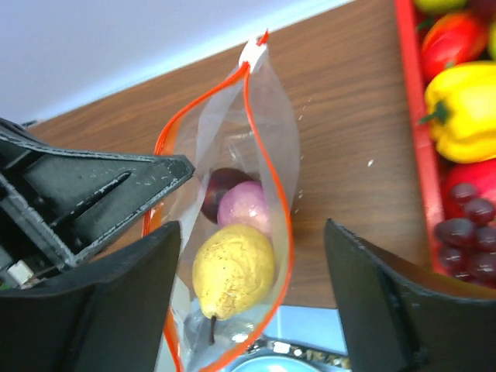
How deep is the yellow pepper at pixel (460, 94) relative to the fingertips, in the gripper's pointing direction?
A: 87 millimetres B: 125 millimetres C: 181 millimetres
B

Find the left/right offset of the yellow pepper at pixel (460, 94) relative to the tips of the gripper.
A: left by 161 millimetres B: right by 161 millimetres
B

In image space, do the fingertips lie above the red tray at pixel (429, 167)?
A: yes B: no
B

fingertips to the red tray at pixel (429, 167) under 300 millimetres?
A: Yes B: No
A

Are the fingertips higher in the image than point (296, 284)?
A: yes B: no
A

